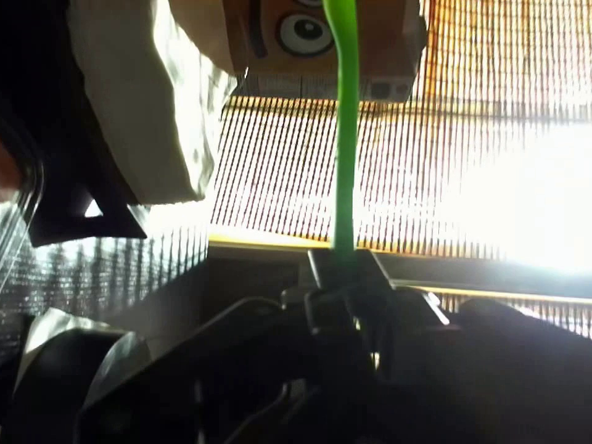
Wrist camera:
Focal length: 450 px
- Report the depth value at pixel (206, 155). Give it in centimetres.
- 37.0 cm
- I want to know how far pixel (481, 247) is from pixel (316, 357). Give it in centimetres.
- 140.4 cm
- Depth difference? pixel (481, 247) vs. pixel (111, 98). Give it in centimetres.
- 111.3 cm
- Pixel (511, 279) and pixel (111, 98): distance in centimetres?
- 135.7 cm
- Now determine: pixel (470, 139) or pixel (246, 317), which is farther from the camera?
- Pixel (470, 139)
